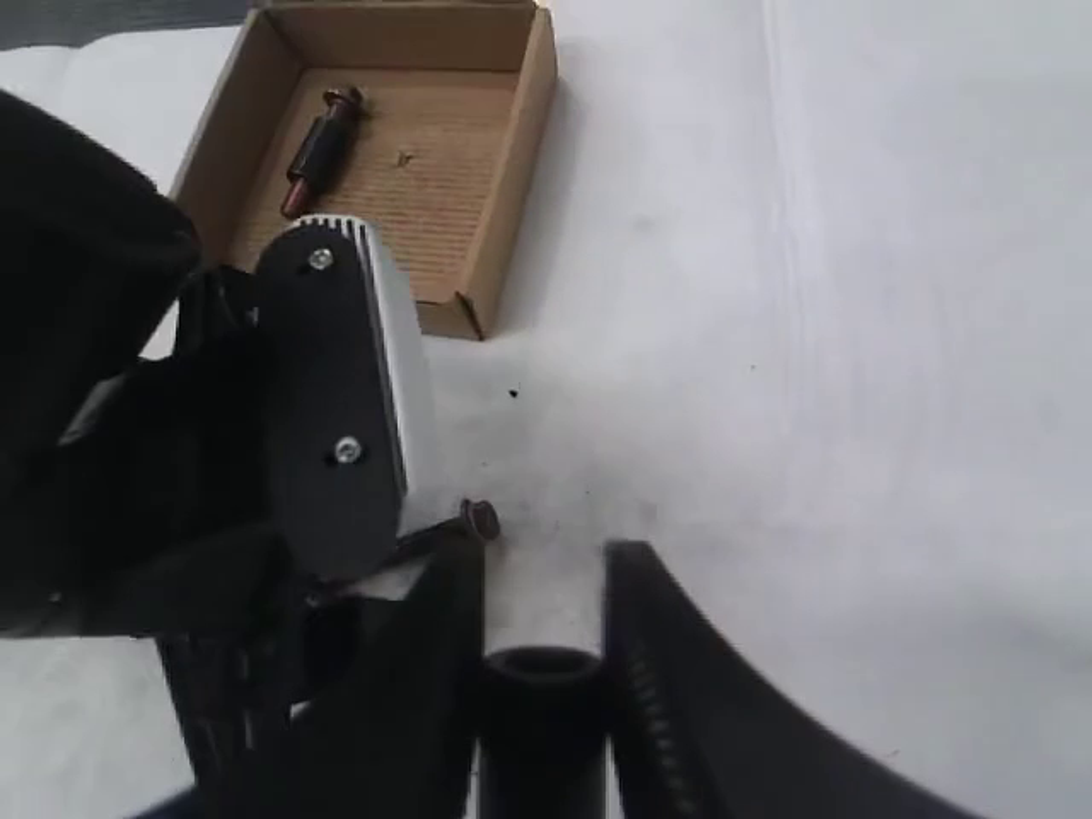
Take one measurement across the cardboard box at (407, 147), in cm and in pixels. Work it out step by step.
True span ≈ 15.8 cm
Edges: (214, 97), (529, 180)
Apparent span = √((529 - 214)² + (180 - 97)²) = 326 px
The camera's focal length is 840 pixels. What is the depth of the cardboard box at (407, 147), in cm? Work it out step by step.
Distance from the camera = focal length · true span / apparent span = 840 · 15.8 / 326 = 40.7 cm
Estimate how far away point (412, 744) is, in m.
0.07
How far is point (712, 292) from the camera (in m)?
0.35
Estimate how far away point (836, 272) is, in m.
0.35
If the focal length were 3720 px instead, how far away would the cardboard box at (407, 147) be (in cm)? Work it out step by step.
Distance from the camera = focal length · true span / apparent span = 3720 · 15.8 / 326 = 180.3 cm
